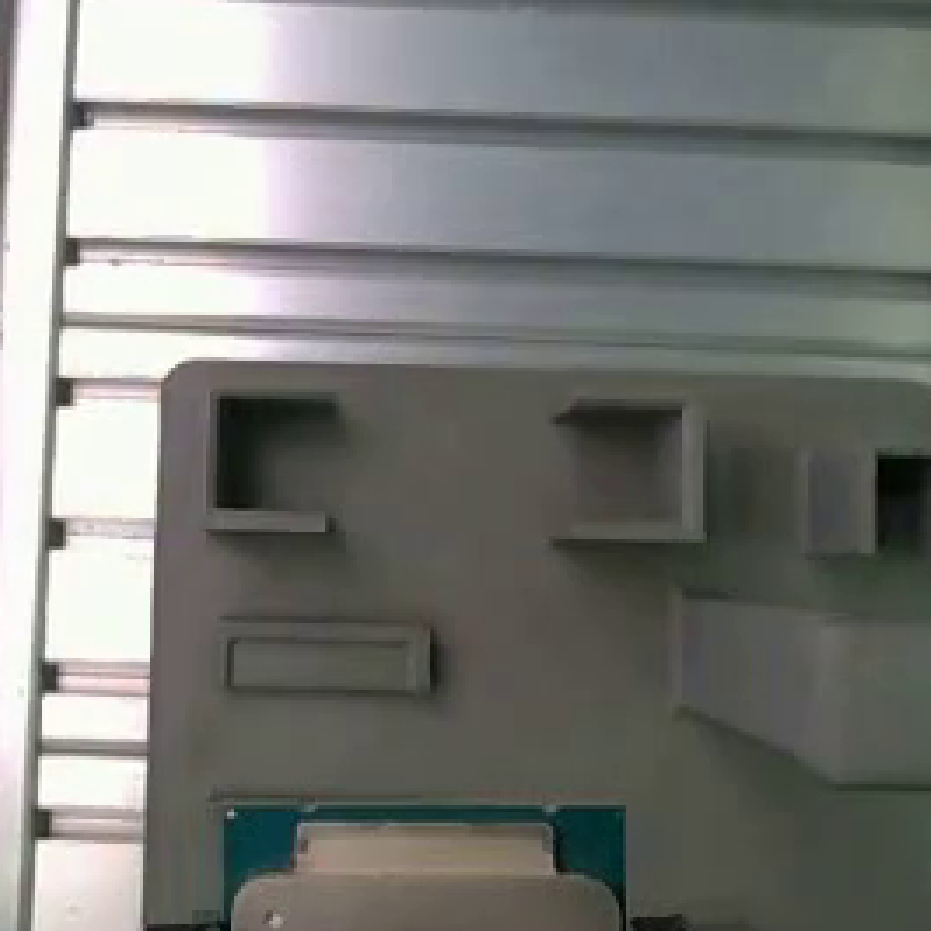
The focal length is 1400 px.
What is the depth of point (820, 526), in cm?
37.0
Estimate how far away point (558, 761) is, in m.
0.379
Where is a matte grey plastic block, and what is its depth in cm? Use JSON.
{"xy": [862, 698], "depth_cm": 24.2}
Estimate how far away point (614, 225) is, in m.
0.397
